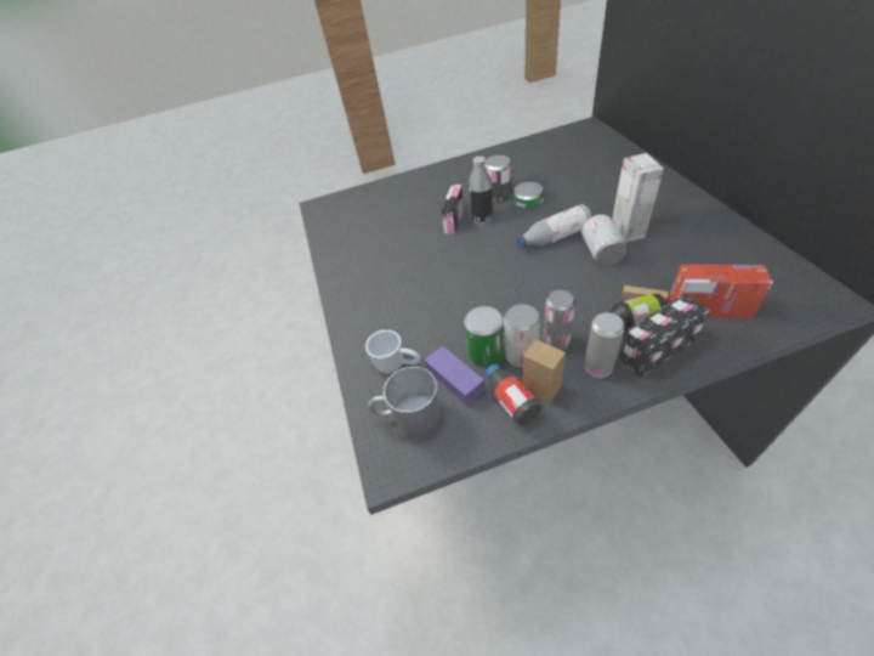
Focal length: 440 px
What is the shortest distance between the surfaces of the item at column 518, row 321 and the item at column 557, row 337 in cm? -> 1.8
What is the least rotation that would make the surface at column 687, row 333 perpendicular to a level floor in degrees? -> 0
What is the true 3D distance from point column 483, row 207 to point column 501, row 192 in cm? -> 12.1
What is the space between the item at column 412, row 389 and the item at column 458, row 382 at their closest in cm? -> 3.2
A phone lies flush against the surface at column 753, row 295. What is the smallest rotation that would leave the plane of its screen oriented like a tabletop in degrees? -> 90
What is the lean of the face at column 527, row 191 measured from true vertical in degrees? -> 89
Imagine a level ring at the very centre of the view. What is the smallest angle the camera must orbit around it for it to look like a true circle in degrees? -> 42
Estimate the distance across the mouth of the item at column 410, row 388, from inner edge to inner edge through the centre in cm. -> 9.3
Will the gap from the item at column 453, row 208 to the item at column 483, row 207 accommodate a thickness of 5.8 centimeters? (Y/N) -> N.
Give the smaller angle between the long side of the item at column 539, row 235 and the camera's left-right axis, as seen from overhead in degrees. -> 25
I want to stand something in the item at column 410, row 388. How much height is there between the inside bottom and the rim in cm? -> 8.4
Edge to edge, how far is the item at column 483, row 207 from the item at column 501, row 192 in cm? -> 5.8
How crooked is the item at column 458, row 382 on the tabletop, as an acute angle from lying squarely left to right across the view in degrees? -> 49
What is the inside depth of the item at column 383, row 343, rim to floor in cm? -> 6.1
